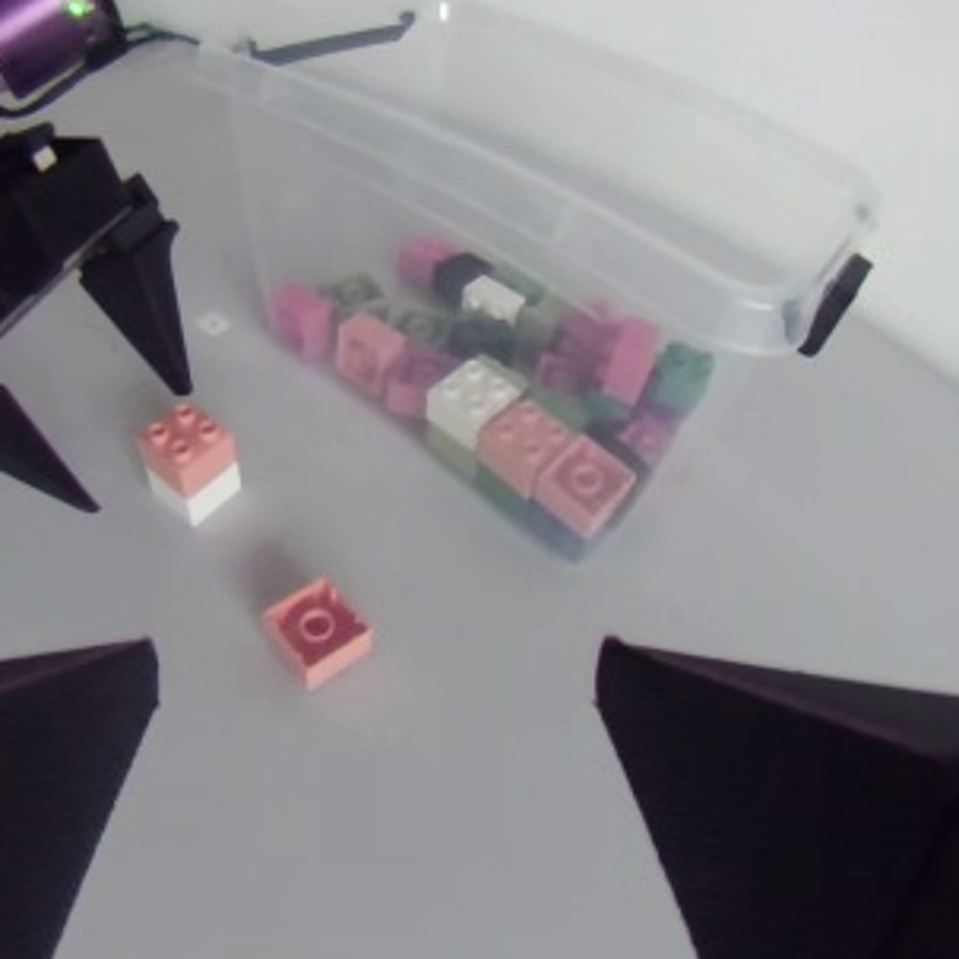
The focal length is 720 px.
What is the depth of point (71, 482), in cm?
27.9
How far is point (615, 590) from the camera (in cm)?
32.1
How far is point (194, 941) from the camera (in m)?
0.211
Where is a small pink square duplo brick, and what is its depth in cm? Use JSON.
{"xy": [321, 634], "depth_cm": 28.2}
